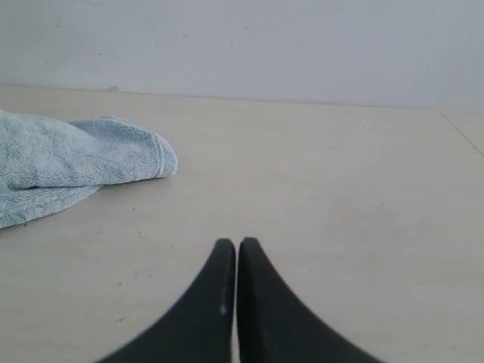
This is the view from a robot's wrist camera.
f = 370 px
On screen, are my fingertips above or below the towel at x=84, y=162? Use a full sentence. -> The fingertips appear below the towel at x=84, y=162 in the frame.
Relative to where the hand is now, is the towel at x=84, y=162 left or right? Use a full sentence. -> To bring the tool in line with the towel at x=84, y=162, nudge it left.
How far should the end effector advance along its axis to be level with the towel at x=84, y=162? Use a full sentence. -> Along where the gripper points, the separation between its tips and the towel at x=84, y=162 is 27.8 cm.
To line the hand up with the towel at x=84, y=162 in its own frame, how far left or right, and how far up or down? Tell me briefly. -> Shift 16.4 cm left and 6.6 cm down.
